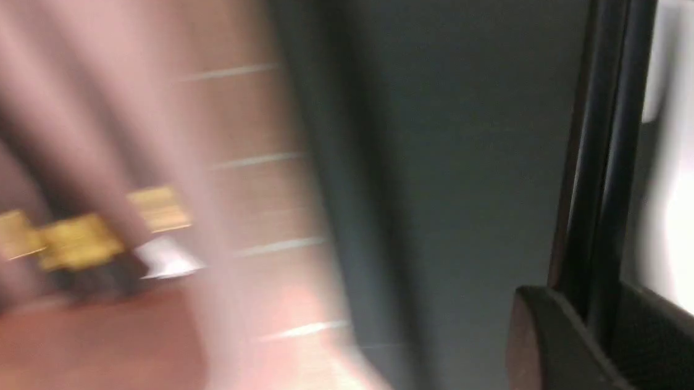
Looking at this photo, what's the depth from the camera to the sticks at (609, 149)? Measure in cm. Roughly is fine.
11 cm.
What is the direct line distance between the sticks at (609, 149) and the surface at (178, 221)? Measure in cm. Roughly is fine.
Just about 19 cm.
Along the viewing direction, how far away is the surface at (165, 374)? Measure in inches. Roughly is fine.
It's roughly 10 in from the lens.
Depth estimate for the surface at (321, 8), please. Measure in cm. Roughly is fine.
I'd say 25 cm.
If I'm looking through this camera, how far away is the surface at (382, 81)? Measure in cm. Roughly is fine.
The camera is 25 cm from the surface at (382, 81).
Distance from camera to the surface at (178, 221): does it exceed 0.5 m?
no
